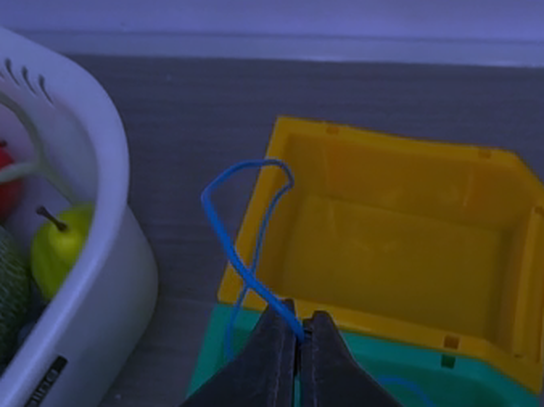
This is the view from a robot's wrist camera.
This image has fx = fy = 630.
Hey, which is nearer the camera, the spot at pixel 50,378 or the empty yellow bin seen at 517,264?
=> The spot at pixel 50,378.
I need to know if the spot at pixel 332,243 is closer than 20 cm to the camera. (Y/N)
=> N.
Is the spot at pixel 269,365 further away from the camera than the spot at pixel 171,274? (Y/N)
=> N.
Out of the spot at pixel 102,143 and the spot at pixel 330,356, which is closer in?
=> The spot at pixel 330,356.
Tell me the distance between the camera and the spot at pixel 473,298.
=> About 39.0 cm.
